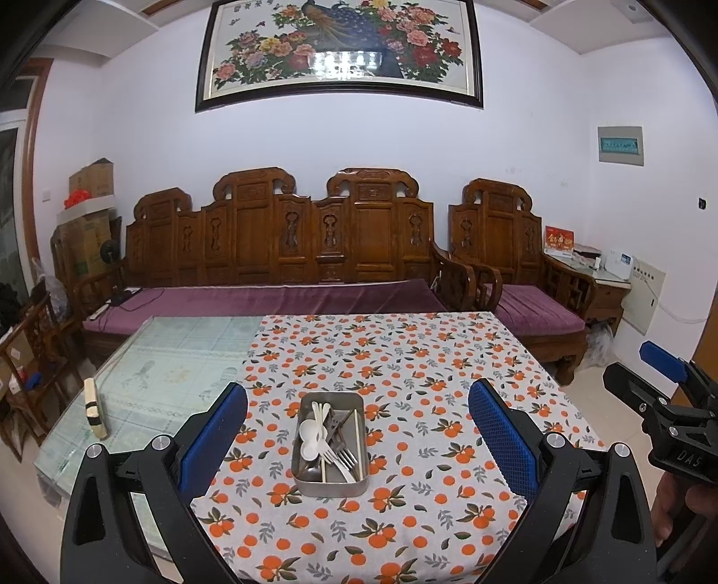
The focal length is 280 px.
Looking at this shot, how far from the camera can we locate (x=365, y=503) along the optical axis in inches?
14.17

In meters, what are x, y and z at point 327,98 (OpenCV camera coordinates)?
(-0.178, -1.199, 1.265)

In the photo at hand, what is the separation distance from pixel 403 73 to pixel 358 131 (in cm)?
49.4

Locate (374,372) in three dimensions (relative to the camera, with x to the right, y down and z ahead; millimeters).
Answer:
(41, 165, 676)

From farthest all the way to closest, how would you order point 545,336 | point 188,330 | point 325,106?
point 325,106, point 545,336, point 188,330

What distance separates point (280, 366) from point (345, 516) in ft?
1.414

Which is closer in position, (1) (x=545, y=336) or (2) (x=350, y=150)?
(1) (x=545, y=336)

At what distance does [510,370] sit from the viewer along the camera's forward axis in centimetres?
65.9

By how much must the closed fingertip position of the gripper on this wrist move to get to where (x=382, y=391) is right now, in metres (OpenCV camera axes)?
(0.055, 0.161, 0.480)

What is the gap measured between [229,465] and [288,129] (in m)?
1.617

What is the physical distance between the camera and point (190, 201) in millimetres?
1433

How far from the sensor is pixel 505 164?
1.422 m

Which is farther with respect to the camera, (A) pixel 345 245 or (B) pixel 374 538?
(A) pixel 345 245

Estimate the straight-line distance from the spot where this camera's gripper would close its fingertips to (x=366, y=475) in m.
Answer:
0.365

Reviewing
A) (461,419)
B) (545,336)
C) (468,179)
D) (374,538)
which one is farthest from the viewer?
(468,179)

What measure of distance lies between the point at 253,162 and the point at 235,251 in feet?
1.795

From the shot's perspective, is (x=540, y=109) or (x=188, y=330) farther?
(x=540, y=109)

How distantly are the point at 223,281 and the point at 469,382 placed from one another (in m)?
1.453

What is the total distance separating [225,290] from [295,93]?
4.035ft

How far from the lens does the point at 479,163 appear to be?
143.1 cm

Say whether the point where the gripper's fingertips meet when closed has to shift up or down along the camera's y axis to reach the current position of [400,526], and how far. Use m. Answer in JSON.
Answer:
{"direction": "down", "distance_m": 0.301}

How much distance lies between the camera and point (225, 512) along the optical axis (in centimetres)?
31.3

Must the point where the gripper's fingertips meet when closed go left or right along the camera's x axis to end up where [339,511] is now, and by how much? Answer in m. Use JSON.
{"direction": "left", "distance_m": 0.029}

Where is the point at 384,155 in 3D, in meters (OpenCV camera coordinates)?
(0.152, -0.863, 1.420)

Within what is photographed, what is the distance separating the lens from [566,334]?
107.6cm

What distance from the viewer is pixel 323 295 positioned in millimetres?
1373

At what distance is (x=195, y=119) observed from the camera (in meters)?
1.232
